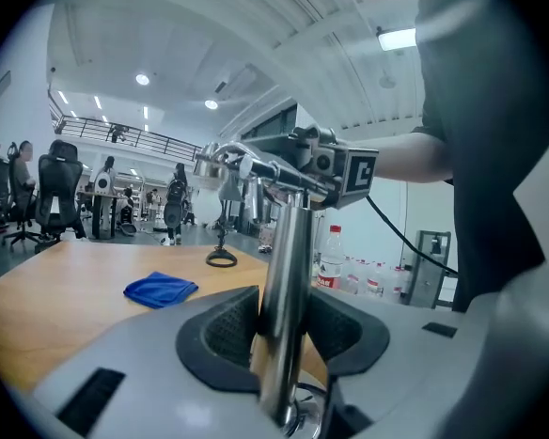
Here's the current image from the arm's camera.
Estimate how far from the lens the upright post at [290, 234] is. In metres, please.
0.09 metres.
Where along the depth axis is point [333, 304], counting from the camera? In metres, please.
0.07 metres.
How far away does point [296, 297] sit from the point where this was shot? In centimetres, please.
8 centimetres.
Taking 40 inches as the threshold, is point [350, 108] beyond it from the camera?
Yes.
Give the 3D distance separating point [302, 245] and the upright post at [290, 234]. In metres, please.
0.01 metres.
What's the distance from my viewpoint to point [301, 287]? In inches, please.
3 inches.
